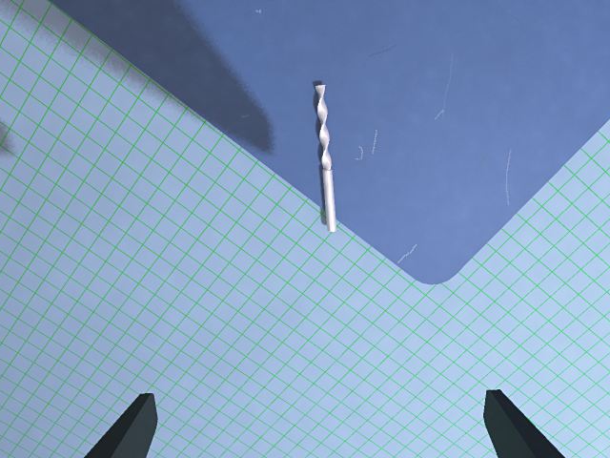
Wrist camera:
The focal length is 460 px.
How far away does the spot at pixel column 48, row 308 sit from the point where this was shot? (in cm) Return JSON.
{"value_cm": 23.7}
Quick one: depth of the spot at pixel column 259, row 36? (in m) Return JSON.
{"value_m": 0.190}
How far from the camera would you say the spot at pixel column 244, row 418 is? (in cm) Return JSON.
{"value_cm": 25.7}
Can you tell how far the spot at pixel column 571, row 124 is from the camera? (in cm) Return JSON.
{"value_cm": 19.8}
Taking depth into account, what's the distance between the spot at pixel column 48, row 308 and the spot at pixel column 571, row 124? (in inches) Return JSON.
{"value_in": 10.4}
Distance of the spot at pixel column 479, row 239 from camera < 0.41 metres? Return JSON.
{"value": true}
